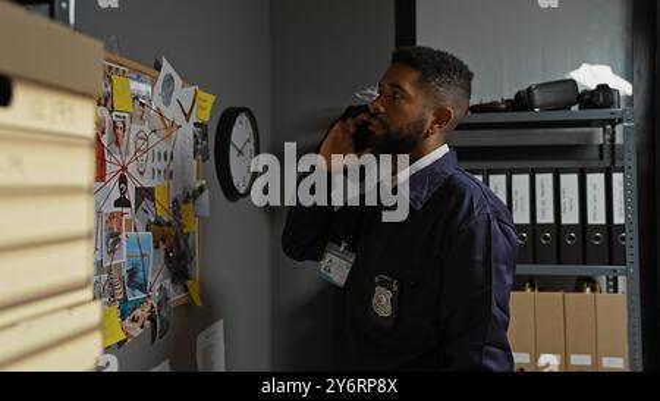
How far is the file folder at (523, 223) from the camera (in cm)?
182.4
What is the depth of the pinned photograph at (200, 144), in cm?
156.5
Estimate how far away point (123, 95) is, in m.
1.160
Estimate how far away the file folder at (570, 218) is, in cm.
180.2
